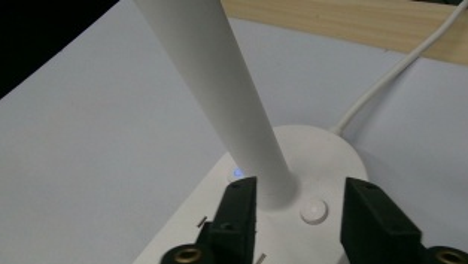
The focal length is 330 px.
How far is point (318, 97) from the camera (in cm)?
25.5
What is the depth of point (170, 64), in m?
0.338
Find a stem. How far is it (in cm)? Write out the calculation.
Position in the image: (251, 140)
Opposite edges: (202, 108), (251, 77)
Size in the image = √((251 − 202)² + (108 − 77)²) = 58 px
Real size ≈ 2.1 cm
Distance = focal length × real size ÷ size in the image = 330 × 2.1 ÷ 58 = 11.9 cm
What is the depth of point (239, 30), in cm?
33.6
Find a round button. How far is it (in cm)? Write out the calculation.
Position in the image: (313, 211)
Opposite edges: (300, 211), (327, 211)
Size in the image = 327 − 300 = 27 px
Real size ≈ 1.4 cm
Distance = focal length × real size ÷ size in the image = 330 × 1.4 ÷ 27 = 17.1 cm
